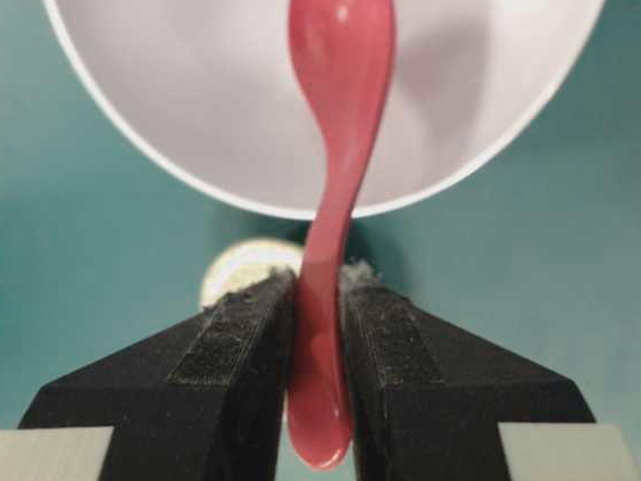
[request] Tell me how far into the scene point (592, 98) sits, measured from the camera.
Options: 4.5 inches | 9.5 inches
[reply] 9.5 inches
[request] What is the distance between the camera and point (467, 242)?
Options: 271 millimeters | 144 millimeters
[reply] 271 millimeters
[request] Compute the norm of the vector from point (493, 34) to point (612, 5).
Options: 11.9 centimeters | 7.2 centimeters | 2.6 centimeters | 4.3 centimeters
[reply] 4.3 centimeters
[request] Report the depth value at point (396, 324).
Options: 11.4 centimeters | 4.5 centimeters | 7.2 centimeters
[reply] 11.4 centimeters
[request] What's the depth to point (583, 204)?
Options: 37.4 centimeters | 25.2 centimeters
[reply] 25.2 centimeters
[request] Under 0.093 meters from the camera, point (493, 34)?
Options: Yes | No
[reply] No
